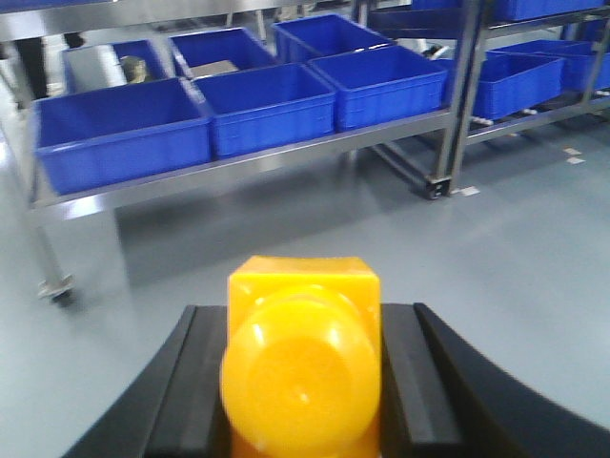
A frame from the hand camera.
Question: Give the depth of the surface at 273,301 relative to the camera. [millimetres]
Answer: about 95 millimetres

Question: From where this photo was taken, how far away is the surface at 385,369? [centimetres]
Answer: about 9.5 centimetres

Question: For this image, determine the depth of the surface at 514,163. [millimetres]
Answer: about 2188 millimetres

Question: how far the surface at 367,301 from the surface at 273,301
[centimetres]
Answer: about 2.1 centimetres

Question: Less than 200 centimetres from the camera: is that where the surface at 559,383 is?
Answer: yep

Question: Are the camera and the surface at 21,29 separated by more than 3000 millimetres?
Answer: nope

